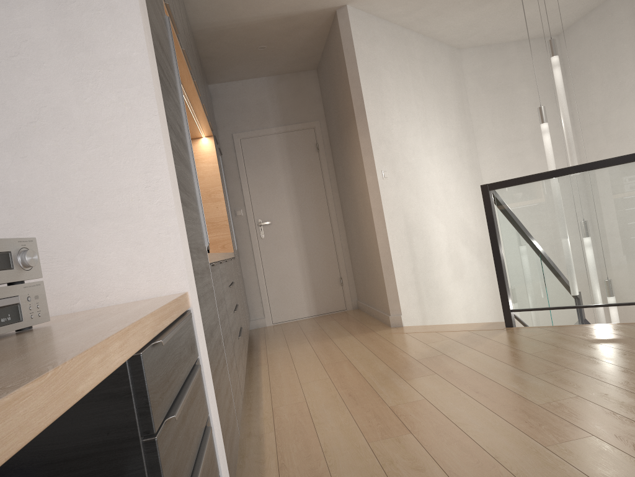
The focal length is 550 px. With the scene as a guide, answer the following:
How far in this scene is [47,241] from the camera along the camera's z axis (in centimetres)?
140

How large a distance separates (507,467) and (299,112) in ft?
16.1

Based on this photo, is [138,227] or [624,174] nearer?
[138,227]

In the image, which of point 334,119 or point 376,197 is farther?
point 334,119

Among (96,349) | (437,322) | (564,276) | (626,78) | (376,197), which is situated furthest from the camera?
(626,78)

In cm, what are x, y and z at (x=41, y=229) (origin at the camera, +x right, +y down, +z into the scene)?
(-70, -2, 140)

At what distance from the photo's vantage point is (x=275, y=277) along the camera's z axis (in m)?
6.02

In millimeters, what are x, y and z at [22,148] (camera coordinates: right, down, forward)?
(-750, -227, 1396)

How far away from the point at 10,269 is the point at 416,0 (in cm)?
450

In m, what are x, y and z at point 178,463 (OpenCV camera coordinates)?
(-0.24, 0.38, 0.94)

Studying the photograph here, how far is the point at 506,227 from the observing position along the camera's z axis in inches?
148

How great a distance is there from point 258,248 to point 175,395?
501cm

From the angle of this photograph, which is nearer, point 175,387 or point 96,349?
point 96,349

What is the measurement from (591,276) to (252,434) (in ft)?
7.64

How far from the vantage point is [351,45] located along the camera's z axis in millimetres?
4562

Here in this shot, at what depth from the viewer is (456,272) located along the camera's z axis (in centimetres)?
544

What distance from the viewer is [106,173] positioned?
4.65 ft

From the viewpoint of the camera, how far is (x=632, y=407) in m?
2.06

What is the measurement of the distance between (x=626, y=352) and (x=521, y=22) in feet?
13.7

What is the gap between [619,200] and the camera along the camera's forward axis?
131 inches

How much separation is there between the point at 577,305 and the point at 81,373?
140 inches

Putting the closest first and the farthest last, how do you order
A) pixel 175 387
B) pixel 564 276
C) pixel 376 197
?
pixel 175 387, pixel 564 276, pixel 376 197

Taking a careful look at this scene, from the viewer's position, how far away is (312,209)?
20.0ft
